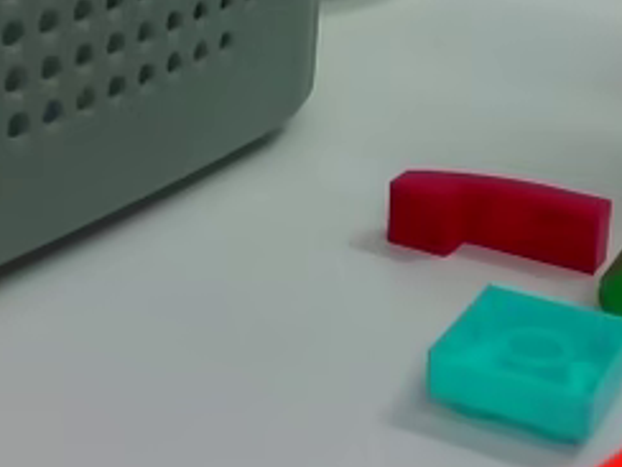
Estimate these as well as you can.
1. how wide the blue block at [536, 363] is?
About 33mm
